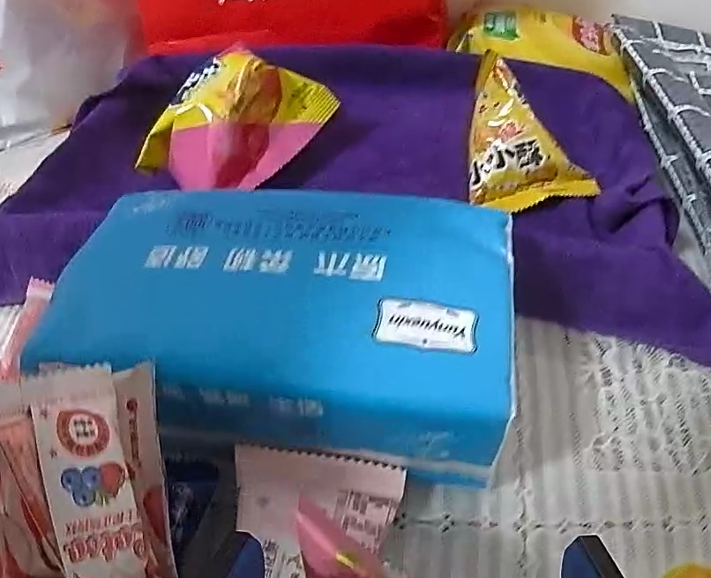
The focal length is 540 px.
The direct distance between the surface at (56,48) and the surface at (11,172) works out to 10.1 centimeters.
The camera is separated from the surface at (42,194) by 26.7 centimeters.
The straight-line distance between the surface at (42,194) and the surface at (118,520) is 22.3 centimeters.
Between the surface at (187,347) and the surface at (118,520), the object deeper in the scene is the surface at (187,347).
The photo places the surface at (337,533) at a depth of 10.7 centimeters.
